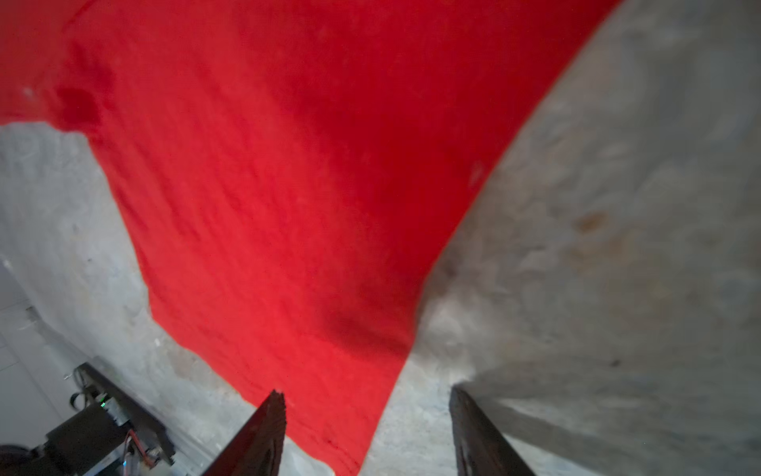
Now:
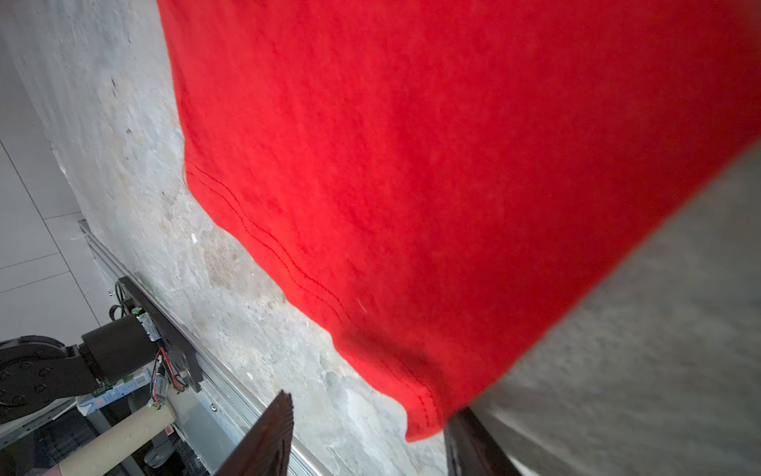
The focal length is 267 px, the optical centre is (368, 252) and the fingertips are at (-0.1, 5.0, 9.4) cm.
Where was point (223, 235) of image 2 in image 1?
[183, 348]
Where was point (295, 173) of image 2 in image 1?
[234, 319]
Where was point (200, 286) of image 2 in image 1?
[165, 377]
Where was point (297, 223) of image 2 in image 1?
[240, 349]
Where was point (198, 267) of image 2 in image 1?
[162, 363]
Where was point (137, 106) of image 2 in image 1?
[99, 247]
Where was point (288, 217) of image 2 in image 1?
[233, 346]
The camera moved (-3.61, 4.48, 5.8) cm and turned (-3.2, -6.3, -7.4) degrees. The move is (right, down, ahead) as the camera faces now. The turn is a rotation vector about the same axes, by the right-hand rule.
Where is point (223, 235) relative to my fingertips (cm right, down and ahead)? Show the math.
In image 1: (183, 348)
Lens distortion: small, but non-square pixels can throw off triangulation
Depth ≈ 15.9 cm
Right of the camera = (x - centre x) × depth / focal length = (223 - 368) × 15.9 / 267 = -8.6 cm
Down from the camera = (y - centre y) × depth / focal length = (235 - 252) × 15.9 / 267 = -1.0 cm
From the fingertips = (right, down, depth) - fingertips = (-8.6, -1.0, 15.9) - (-0.1, 5.0, 9.4) = (-8.5, -6.0, 6.5) cm
Between the fingers? no
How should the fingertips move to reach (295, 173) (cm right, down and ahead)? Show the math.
In image 1: (234, 319)
Lens distortion: small, but non-square pixels can throw off triangulation
Depth ≈ 9.9 cm
Right of the camera ≈ -2.7 cm
Down from the camera ≈ -2.7 cm
From the fingertips = (right, down, depth) - fingertips = (-2.7, -2.7, 9.9) - (-0.1, 5.0, 9.4) = (-2.6, -7.7, 0.5) cm
Between the fingers? no
